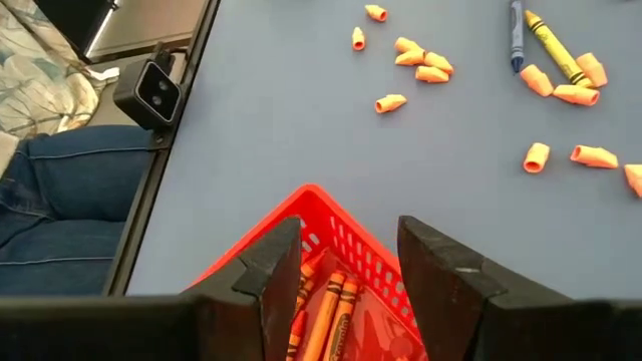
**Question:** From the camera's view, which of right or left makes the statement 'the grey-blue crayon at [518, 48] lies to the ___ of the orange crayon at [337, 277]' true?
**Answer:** right

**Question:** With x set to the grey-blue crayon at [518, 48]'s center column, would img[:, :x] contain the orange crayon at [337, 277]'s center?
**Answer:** yes

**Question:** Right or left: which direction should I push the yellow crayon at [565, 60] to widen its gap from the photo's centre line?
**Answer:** right

